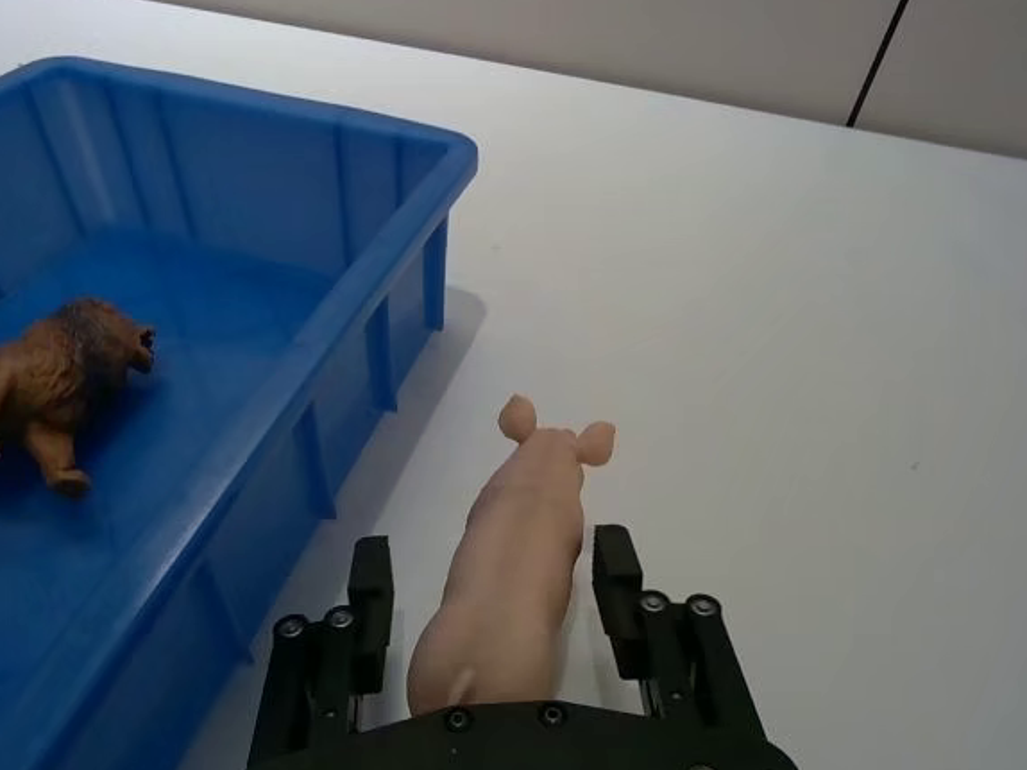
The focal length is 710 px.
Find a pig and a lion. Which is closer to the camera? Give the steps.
Pig: at (523, 545), depth ≈ 16.2 cm
Lion: at (31, 385), depth ≈ 20.1 cm
Compare the depths: 16.2 < 20.1
Closer to the camera: pig
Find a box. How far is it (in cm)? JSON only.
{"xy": [317, 115], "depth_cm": 25.1}
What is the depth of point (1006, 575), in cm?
21.8
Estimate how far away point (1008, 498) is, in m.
0.240
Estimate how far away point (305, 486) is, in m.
0.191
